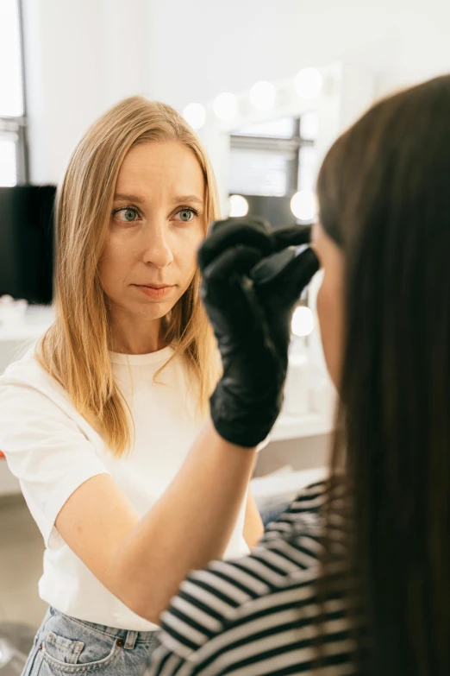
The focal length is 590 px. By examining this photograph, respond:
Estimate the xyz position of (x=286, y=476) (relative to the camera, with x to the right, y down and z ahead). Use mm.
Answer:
(149, 334, 1441)

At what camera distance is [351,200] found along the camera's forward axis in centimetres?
36

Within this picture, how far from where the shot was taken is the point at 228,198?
187 centimetres

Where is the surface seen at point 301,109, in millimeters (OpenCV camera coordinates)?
(203, -609, 1584)

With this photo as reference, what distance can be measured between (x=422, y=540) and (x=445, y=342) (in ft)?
0.39

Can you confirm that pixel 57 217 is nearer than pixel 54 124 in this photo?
Yes

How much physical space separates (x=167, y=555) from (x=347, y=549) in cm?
19

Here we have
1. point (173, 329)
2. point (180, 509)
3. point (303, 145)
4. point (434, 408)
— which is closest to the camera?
point (434, 408)

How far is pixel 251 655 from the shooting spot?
35 cm

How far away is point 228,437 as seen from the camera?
18.9 inches

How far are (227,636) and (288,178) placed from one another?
144 centimetres

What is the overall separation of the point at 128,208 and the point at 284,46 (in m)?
1.10

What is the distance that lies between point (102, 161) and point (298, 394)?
3.48 feet

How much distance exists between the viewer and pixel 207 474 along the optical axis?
49 centimetres

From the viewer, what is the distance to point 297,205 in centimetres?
165

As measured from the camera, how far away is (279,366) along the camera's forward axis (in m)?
0.50

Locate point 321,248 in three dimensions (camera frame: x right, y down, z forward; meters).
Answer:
(0.07, -0.06, 0.41)

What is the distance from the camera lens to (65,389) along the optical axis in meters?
0.75

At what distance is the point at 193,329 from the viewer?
3.07 ft

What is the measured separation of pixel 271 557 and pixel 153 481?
41 cm

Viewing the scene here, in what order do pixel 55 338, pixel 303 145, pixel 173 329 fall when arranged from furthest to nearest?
1. pixel 303 145
2. pixel 173 329
3. pixel 55 338

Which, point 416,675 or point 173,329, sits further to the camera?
point 173,329

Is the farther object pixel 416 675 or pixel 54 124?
pixel 54 124
